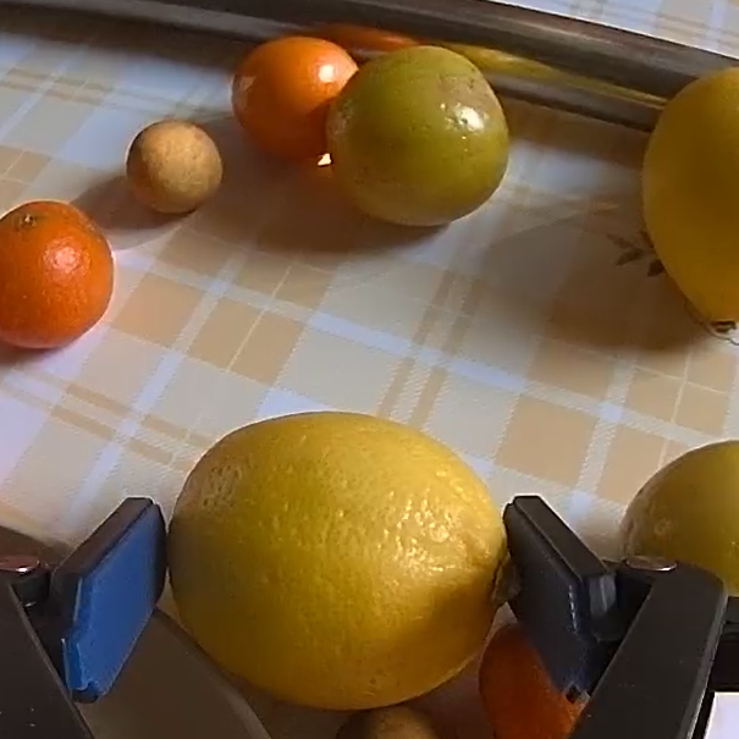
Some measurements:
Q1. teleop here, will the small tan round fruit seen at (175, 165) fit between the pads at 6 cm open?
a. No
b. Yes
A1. b

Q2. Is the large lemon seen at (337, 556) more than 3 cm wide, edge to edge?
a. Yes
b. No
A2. a

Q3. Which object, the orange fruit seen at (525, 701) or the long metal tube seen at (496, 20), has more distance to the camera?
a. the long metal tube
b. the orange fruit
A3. a

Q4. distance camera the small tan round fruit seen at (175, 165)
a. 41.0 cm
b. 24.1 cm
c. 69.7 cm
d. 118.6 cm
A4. b

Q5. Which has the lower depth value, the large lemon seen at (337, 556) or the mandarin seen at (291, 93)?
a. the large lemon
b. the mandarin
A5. a

